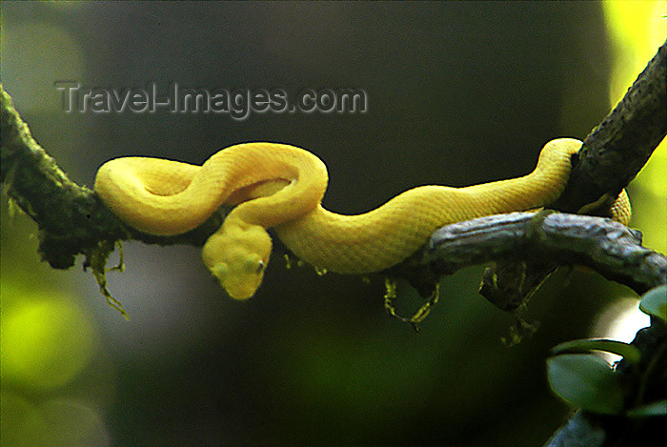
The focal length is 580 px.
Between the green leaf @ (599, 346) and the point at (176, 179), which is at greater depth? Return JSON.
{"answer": "point at (176, 179)"}
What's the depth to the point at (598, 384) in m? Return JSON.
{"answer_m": 0.215}
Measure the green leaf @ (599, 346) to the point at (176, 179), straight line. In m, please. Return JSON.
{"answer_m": 0.213}
